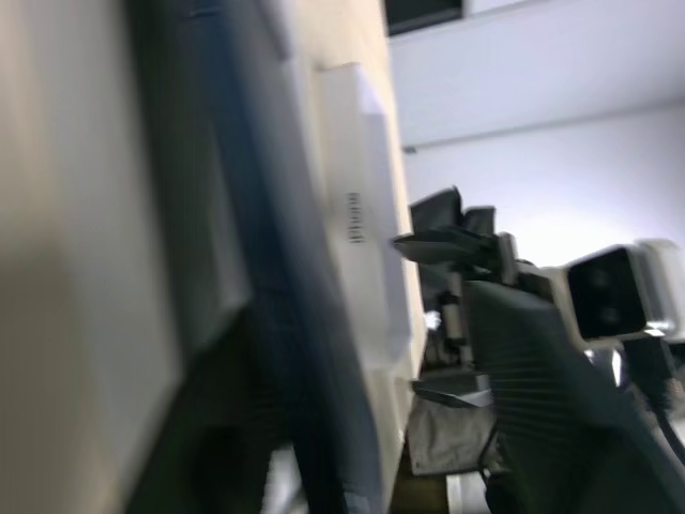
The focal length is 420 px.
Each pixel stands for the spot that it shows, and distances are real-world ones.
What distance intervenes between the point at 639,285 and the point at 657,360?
0.038m

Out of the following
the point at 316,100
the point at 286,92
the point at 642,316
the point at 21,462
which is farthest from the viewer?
the point at 316,100

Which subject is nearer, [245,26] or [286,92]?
[245,26]

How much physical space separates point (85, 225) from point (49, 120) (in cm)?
2.3

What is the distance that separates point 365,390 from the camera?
9.2 centimetres

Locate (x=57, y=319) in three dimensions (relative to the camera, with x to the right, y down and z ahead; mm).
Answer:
(-58, 12, 84)

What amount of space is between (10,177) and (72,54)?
0.113 ft

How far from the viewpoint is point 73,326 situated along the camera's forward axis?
87 millimetres

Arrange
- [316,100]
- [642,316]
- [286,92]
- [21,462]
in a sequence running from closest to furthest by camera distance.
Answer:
[21,462] < [286,92] < [642,316] < [316,100]

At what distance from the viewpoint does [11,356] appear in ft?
0.245

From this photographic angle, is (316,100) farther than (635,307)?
Yes

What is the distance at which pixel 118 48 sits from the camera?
105mm

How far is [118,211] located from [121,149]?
0.016 metres

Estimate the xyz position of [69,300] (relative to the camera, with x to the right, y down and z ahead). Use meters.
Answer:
(-0.057, 0.009, 0.087)

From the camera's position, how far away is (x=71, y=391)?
0.280 ft

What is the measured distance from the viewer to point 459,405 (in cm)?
19.6

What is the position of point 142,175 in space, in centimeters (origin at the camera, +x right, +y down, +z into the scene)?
(-5.2, -2.2, 10.9)

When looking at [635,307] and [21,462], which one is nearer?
[21,462]

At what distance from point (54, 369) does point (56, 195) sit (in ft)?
0.116

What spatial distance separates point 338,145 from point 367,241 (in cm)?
6.4

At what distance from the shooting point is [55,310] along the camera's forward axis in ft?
0.275

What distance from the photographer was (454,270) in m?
0.244

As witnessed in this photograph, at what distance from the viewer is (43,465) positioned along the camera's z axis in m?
0.079
